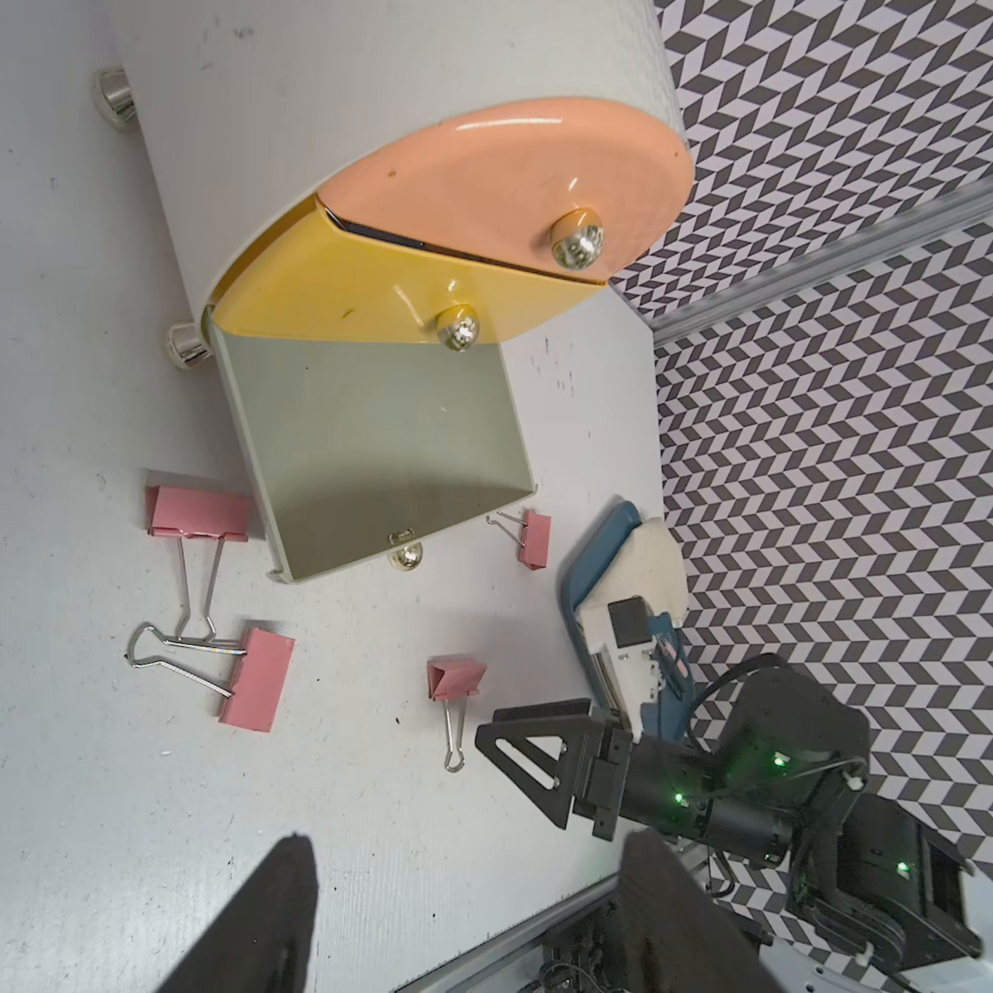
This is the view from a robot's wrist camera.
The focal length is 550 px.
### Distance-wise, which is closer to the fingertips: the pink clip seen at [182, 511] or the bottom drawer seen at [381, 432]?
(A) the pink clip
(B) the bottom drawer
A

